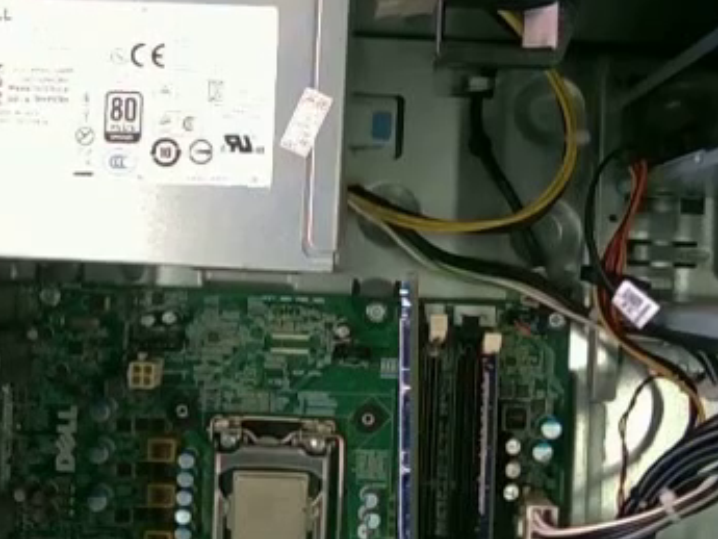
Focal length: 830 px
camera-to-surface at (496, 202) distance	34.3 cm.
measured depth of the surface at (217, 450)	32.8 cm.
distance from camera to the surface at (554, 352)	33.4 cm.
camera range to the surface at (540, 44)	19.5 cm.
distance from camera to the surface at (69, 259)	19.4 cm.
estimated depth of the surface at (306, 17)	19.2 cm.
